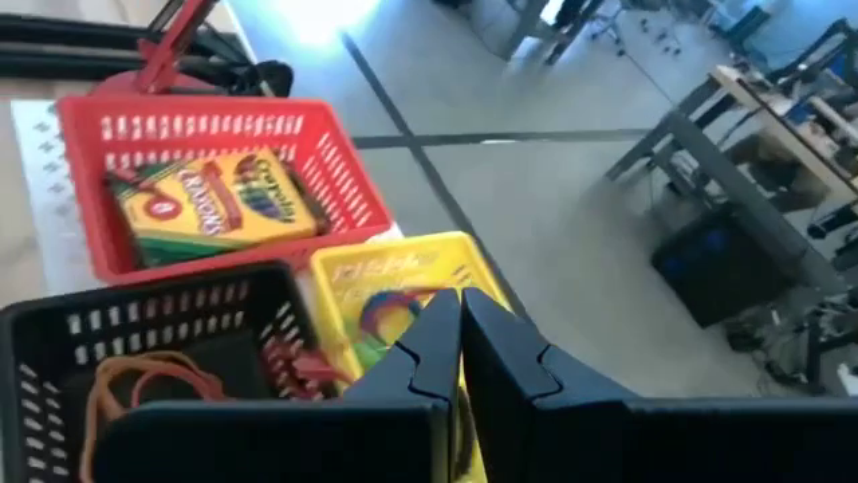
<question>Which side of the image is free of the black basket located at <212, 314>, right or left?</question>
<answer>right</answer>
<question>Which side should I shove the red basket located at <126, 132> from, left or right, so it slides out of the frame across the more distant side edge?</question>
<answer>left</answer>
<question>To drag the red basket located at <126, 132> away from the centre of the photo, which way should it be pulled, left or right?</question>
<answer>left</answer>
